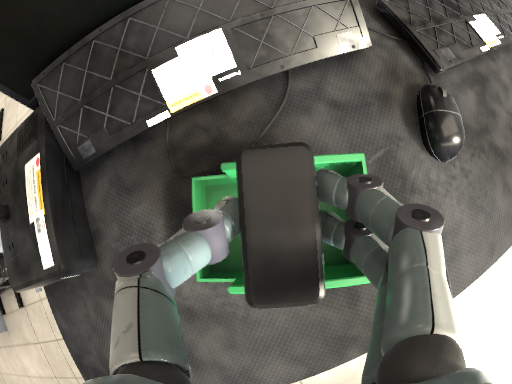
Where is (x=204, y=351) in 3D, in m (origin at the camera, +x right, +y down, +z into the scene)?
(-0.063, 0.194, 0.256)

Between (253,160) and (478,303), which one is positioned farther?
(478,303)

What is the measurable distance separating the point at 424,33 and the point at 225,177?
1.161ft

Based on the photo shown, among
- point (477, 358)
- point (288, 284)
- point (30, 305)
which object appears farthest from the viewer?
point (30, 305)

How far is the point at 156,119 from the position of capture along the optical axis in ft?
0.901

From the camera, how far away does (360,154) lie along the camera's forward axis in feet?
0.631

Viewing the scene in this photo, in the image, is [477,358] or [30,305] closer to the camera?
[477,358]

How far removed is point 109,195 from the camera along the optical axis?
0.296 metres

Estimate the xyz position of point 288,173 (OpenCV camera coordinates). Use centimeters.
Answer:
(1.4, -0.8, 10.8)

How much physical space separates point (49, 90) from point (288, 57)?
31.4 cm

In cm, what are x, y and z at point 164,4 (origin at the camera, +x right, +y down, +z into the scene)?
(-10.4, -21.4, 21.4)

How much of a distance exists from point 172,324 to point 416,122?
1.082 ft

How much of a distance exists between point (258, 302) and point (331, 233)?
47mm

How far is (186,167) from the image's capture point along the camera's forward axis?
28.7 cm

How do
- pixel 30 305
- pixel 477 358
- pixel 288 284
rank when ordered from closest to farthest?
pixel 288 284 < pixel 477 358 < pixel 30 305

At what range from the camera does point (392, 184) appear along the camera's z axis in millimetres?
258

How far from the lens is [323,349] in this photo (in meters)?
0.241

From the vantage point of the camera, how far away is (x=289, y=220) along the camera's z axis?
4.13 inches

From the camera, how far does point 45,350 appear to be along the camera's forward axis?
1106 mm

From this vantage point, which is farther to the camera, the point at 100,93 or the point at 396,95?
the point at 396,95

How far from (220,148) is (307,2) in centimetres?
20.9

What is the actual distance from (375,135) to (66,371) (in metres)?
2.166

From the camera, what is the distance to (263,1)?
0.228 meters
